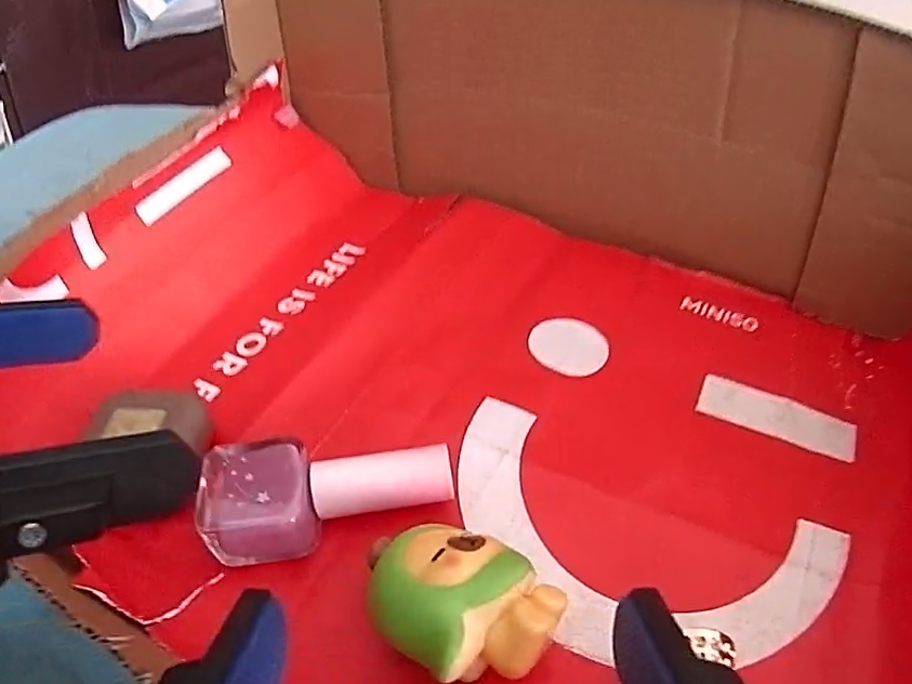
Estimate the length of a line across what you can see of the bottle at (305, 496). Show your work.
Real size ≈ 7.8 cm
Opposite edges: (196, 509), (453, 479)
Size in pixels = √((453 − 196)² + (509 − 479)²) = 259 px
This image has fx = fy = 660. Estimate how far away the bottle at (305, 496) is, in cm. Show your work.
Depth = focal length × real size ÷ size in pixels = 660 × 7.8 ÷ 259 = 19.9 cm
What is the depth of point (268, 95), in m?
0.318
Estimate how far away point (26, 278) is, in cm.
23.3
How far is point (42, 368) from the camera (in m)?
0.239
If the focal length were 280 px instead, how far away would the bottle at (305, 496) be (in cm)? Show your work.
Depth = focal length × real size ÷ size in pixels = 280 × 7.8 ÷ 259 = 8.4 cm
